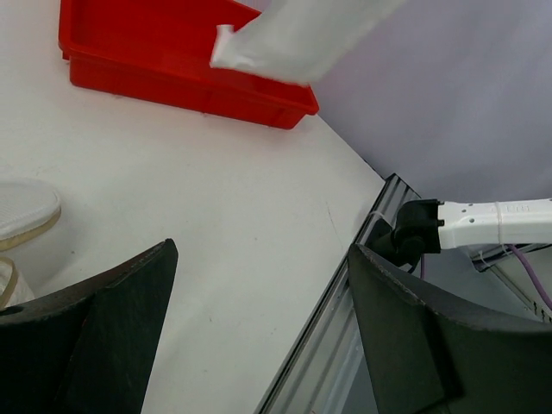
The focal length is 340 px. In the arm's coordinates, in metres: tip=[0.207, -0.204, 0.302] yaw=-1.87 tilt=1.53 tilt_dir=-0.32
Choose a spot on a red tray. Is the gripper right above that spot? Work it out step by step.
Red tray: pixel (172, 78)
Going straight down, the gripper lands at: (134, 369)
Offset right in the picture ≈ -0.057 m (as if seen from straight overhead; perspective puts the point's pixel right of the landing spot)
Offset up in the picture ≈ 0.385 m
Picture right, in the arm's axes = (cos(yaw), sin(yaw)) = (cos(-1.87), sin(-1.87)) = (-0.295, -0.956)
Picture up, in the arm's axes = (-sin(yaw), cos(yaw)) = (0.956, -0.295)
Move = offset right × picture right + offset up × picture up = -0.057 × (-0.295, -0.956) + 0.385 × (0.956, -0.295) = (0.385, -0.059) m
New position = tip + move = (0.207, -0.204) + (0.385, -0.059) = (0.592, -0.263) m
Length of the move = √(0.385² + (-0.059)²) = 0.389 m
Lined up (within 0.02 m)? 0.389 ≥ 0.02, so no
